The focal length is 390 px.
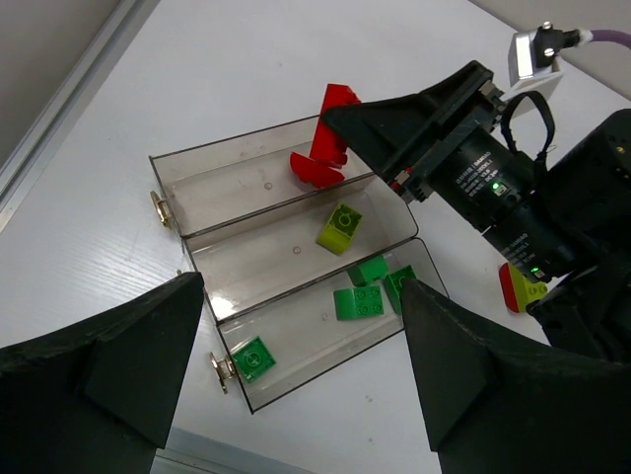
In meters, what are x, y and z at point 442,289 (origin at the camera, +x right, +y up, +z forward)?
(0.152, -0.059, 0.463)

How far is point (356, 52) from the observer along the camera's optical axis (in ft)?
1.69

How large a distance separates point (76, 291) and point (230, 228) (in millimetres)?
153

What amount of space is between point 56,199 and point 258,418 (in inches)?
11.25

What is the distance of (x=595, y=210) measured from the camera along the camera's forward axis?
0.691 feet

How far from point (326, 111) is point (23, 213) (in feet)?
0.97

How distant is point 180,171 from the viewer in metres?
0.40

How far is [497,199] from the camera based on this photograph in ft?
0.84

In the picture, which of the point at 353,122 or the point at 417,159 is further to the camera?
the point at 353,122

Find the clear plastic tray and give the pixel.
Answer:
[228,141]

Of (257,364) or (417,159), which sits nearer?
(417,159)

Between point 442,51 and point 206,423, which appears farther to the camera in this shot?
point 442,51

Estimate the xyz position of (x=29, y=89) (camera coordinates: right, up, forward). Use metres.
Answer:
(-0.290, 0.153, 0.387)

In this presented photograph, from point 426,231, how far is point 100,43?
43.3 centimetres

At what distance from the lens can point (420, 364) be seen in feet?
0.39

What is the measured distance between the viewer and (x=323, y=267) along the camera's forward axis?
427 millimetres

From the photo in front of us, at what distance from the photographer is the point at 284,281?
0.41 metres

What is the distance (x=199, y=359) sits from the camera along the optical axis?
37.0 cm
